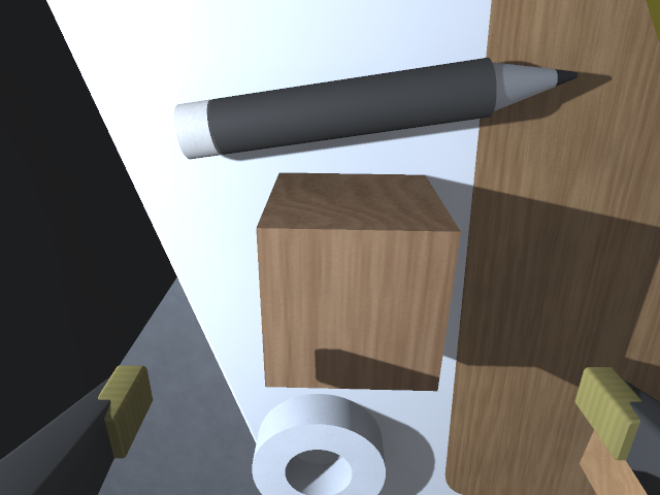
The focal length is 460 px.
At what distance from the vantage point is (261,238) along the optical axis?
5.00 inches

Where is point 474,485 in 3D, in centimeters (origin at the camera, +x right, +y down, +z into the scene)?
(7.7, 12.6, 24.6)

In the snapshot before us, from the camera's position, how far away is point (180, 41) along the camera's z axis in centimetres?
15.7

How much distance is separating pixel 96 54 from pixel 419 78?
0.365 feet

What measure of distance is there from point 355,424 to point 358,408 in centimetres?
1.1

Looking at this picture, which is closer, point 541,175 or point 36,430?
point 541,175

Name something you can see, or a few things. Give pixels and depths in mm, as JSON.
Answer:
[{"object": "cube", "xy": [355, 282], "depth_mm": 132}, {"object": "marker", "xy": [357, 106], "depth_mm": 147}]

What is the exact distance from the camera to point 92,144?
56.5 centimetres

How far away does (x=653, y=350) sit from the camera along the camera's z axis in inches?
8.18

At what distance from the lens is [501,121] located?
0.167m

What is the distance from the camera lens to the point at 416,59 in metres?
0.159

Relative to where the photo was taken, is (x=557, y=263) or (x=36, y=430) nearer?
(x=557, y=263)

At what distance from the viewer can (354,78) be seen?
0.493 feet

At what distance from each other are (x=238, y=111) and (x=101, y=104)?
57 millimetres

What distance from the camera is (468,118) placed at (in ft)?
0.499

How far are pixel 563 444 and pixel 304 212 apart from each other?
19.2cm

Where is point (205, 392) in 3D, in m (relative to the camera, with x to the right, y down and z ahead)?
(-0.391, 0.455, 1.440)
